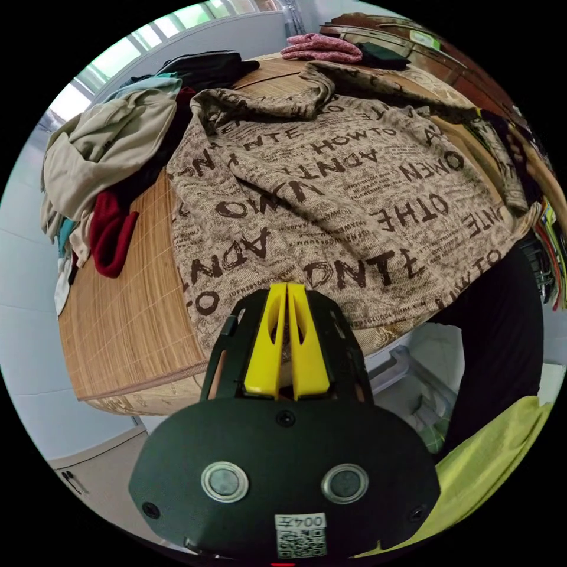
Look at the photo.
Question: Need to know if point (x=176, y=217) is further from the camera than point (x=361, y=235).
Answer: yes

Question: Judge whether point (x=393, y=218) lies more than 10 centimetres away from the camera.
Answer: yes

Question: How far is point (x=337, y=230) from where the picture was taken (centimeters)?
Answer: 18.6 centimetres.

Question: What's the length of the vector from point (x=157, y=181) to point (x=176, y=217) (centimeters)?
Answer: Straight line: 18.0 centimetres.

Question: Let me know whether point (x=263, y=183) is farther from the camera than 30 centimetres.
Answer: no

